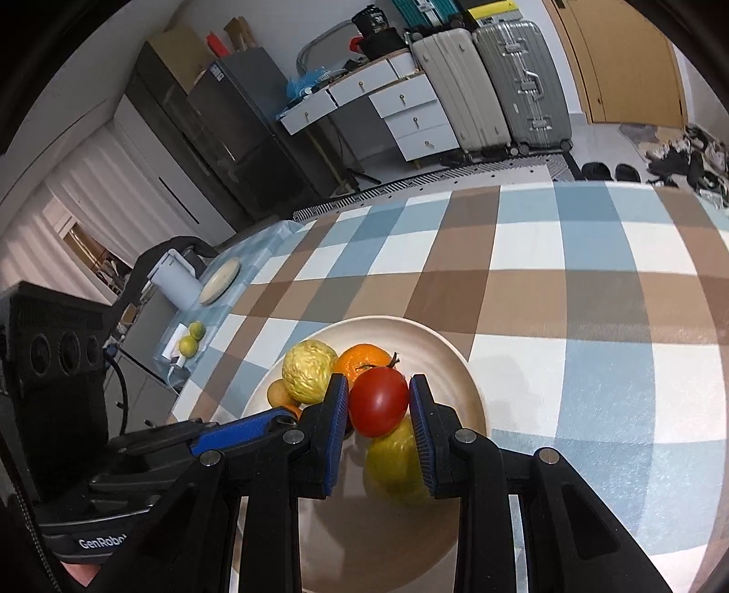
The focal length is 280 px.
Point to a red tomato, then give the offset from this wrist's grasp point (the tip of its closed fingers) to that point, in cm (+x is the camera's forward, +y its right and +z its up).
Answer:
[378, 402], offset (-1.8, 0.0, 0.1)

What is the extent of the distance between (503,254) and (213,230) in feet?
11.027

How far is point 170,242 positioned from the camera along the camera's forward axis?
156.0 centimetres

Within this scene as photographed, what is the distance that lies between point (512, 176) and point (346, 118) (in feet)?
4.437

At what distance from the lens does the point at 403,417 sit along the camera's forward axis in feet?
0.395

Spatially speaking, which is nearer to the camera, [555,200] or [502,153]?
[555,200]

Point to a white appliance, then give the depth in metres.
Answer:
[175, 282], 0.872 metres

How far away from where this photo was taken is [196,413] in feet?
0.986

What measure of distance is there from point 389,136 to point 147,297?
1884 mm

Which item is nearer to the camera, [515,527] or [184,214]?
[515,527]

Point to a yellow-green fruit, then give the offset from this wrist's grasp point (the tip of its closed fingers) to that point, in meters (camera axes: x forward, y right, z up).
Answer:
[393,469], offset (-0.016, 0.006, -0.033)

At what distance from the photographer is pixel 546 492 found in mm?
50

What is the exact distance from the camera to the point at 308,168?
1770 mm

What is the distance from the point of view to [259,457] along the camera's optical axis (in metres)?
0.068

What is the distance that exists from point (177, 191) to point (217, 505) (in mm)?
3469

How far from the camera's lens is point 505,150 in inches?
47.53

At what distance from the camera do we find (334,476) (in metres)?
0.072

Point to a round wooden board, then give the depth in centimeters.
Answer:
(220,281), 80.7 centimeters

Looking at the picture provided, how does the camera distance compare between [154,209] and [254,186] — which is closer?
[254,186]

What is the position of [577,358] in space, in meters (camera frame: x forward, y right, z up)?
(0.141, 0.125, -0.027)

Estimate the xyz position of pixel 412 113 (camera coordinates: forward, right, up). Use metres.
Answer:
(1.228, 0.190, 1.100)
